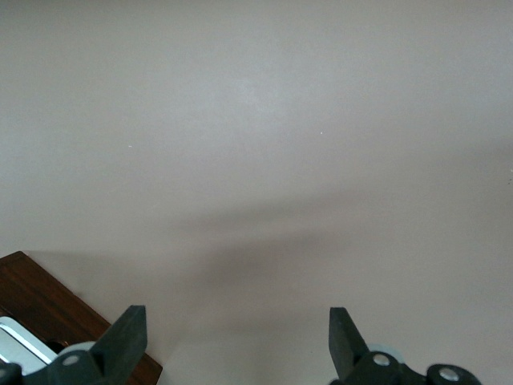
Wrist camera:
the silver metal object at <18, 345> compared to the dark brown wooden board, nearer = the silver metal object
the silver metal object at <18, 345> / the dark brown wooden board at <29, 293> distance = 10.7 centimeters
